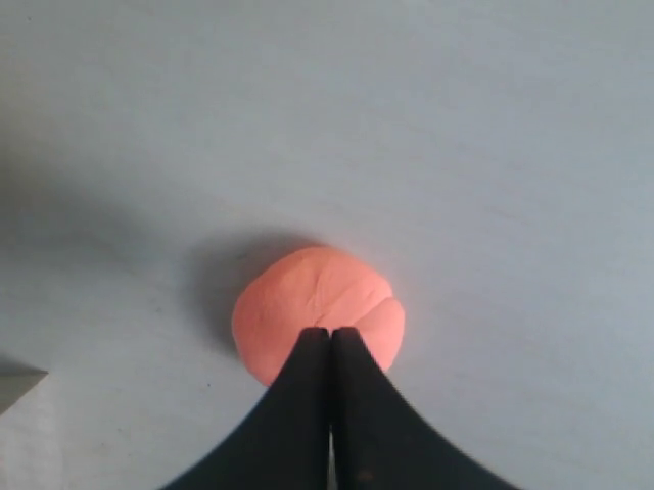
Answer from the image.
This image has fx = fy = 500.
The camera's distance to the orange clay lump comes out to 146 mm.
